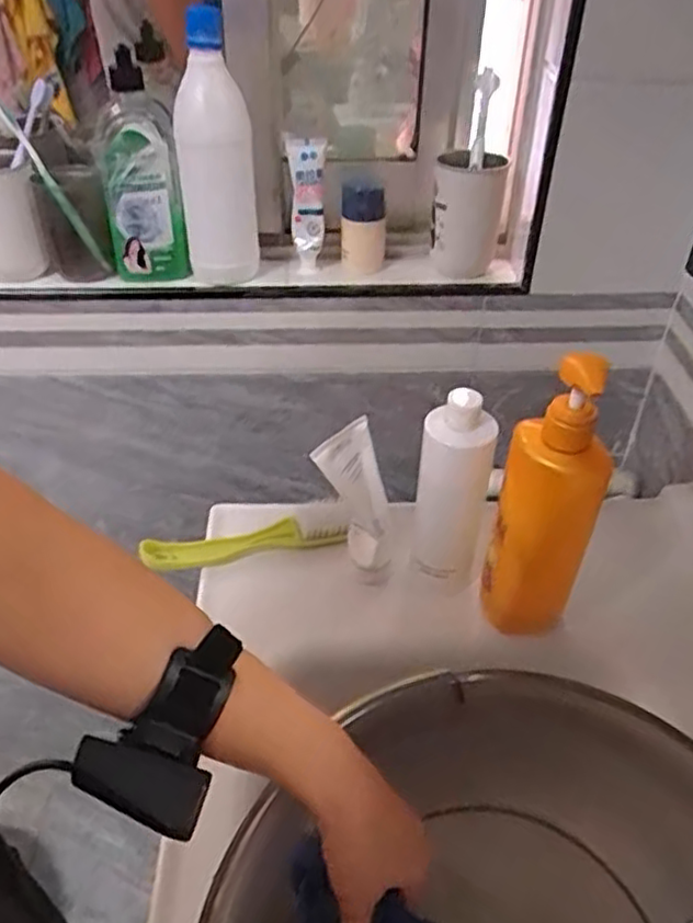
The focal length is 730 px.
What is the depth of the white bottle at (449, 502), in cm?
63.4
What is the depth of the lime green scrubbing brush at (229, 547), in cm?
71.1
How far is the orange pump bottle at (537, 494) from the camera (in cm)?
56.6
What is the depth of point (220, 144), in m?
0.716
